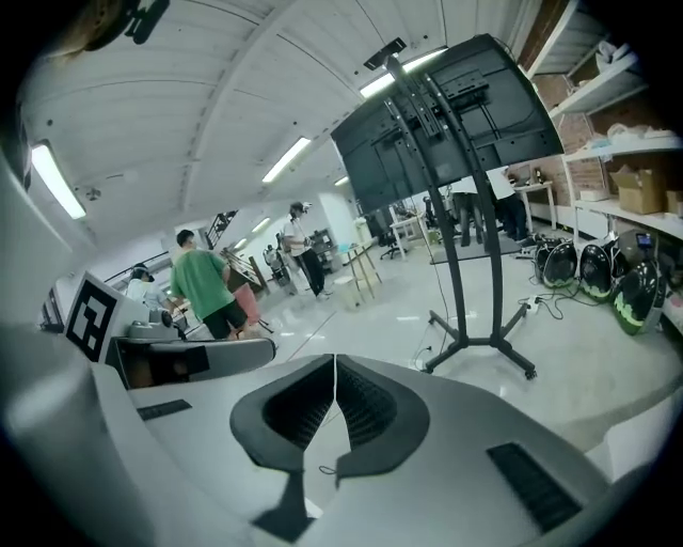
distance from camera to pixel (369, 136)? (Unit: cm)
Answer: 61.7 cm
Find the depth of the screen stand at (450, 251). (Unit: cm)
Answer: 53.5 cm
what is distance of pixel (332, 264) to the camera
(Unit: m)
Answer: 3.484 m
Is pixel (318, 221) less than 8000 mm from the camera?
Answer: yes
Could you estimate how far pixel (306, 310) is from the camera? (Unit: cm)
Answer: 215.9 cm
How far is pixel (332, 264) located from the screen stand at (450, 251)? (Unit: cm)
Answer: 301.4 cm
